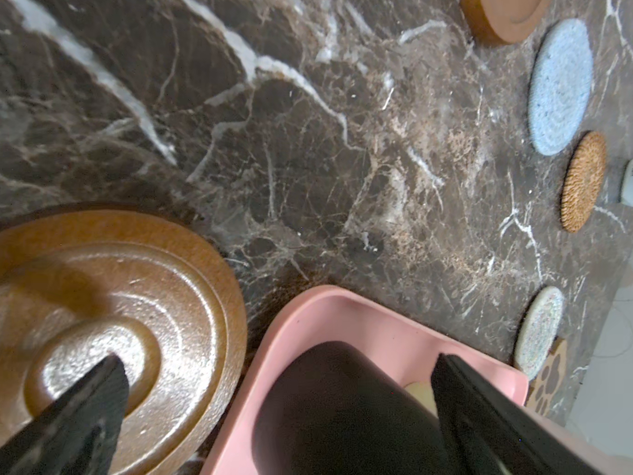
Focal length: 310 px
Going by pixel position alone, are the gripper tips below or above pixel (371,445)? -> above
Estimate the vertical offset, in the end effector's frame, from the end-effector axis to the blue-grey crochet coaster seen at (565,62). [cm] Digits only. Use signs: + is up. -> 6.6
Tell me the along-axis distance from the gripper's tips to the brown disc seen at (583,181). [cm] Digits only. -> 24.7
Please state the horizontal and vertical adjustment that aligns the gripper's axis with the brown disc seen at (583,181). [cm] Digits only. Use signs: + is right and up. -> (33.3, -5.0)
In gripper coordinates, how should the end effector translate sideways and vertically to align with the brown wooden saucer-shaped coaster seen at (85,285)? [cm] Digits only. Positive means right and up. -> (-6.2, 2.0)
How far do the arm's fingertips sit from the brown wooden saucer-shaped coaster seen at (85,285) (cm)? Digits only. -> 6.7
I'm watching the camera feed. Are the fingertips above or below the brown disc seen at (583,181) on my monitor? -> below
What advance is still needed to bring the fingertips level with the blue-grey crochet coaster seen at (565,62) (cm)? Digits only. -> 21.3
